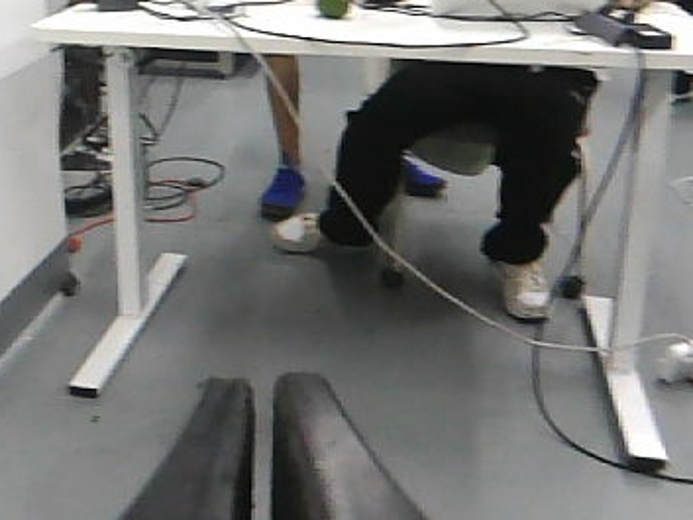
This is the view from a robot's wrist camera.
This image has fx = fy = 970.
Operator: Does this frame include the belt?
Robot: No
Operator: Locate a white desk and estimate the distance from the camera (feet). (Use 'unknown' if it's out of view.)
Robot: [395, 32], 5.9 ft
